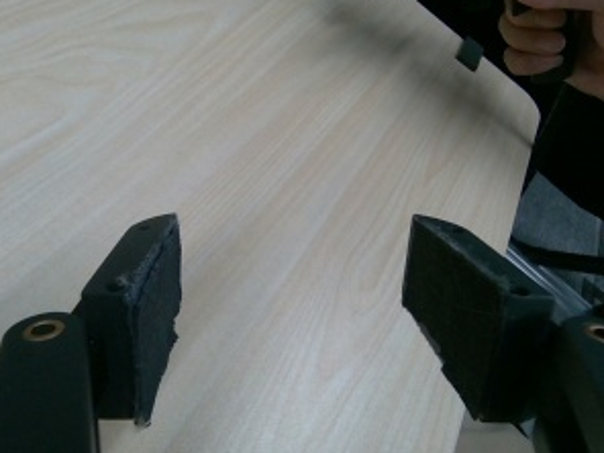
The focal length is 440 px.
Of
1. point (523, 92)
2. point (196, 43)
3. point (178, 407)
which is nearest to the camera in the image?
point (178, 407)

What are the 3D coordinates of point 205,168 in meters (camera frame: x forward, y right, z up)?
(0.211, -0.047, 0.028)

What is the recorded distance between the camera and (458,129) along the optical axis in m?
0.336

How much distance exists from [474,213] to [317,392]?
171 mm

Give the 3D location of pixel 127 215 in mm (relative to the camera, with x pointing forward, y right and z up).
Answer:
(181, -74, 5)

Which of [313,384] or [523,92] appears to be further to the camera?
[523,92]

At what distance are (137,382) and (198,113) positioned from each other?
0.590ft

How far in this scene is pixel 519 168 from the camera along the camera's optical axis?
35.0cm

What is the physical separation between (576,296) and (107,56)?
1.608m

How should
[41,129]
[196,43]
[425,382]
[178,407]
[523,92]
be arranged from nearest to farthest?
[178,407], [41,129], [425,382], [196,43], [523,92]

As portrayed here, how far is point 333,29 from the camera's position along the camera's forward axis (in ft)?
1.062

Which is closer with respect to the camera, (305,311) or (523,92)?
(305,311)

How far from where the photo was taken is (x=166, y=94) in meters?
0.221

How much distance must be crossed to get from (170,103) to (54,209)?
8.4cm

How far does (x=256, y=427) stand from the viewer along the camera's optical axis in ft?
0.547

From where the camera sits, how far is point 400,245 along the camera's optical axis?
250 mm

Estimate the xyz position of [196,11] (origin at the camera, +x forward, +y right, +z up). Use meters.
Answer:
(0.264, -0.065, 0.132)

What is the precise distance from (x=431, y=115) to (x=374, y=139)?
2.75 inches

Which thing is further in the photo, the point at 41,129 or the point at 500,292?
the point at 41,129

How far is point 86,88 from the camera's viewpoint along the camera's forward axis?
7.86 inches

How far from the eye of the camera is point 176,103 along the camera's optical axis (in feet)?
0.728

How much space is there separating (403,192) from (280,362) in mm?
135

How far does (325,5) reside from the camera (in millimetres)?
335
